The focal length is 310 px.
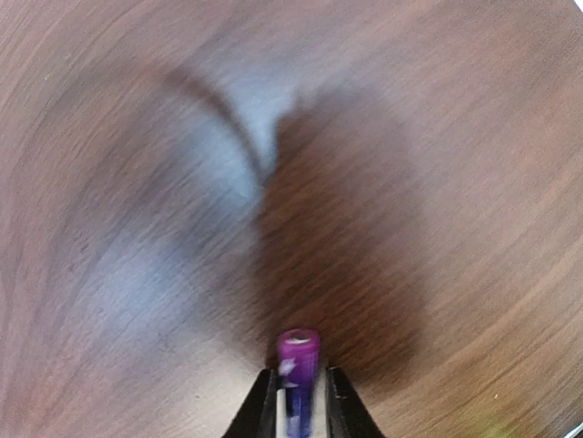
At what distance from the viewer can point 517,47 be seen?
0.073 meters

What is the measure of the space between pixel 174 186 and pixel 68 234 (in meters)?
0.046

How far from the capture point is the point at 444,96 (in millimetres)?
77

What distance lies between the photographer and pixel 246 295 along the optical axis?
0.088 metres

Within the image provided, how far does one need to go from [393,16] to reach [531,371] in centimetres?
14.4

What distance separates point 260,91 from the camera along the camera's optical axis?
0.078m

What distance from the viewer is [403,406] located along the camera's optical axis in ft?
0.313

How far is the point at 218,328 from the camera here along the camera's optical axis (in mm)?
91

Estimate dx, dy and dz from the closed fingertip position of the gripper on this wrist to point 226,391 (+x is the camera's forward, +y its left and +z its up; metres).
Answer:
(0.003, 0.026, -0.007)

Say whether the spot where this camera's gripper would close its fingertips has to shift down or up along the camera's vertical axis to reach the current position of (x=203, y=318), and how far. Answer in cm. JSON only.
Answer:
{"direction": "up", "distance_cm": 2.3}

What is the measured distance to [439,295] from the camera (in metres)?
0.087

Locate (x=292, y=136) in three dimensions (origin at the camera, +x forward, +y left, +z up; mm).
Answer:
(80, 1, 21)

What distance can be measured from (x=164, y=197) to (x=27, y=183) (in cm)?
6.2

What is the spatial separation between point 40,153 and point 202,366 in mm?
94

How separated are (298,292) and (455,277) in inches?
1.93

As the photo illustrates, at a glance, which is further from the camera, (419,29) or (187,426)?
(187,426)

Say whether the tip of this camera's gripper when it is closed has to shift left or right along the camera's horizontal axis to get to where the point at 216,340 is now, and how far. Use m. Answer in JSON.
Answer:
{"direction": "left", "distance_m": 0.027}

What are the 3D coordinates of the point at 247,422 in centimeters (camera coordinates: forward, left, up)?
(6.2, 1.2, -4.8)

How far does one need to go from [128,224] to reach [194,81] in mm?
47

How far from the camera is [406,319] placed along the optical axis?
0.291 ft

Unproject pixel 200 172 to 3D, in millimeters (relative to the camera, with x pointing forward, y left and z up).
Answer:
(82, 26, 12)

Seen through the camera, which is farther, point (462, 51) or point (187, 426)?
point (187, 426)

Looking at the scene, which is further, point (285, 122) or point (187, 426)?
point (187, 426)

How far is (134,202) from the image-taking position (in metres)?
0.084

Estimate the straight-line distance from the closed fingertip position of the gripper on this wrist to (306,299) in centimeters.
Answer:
3.1
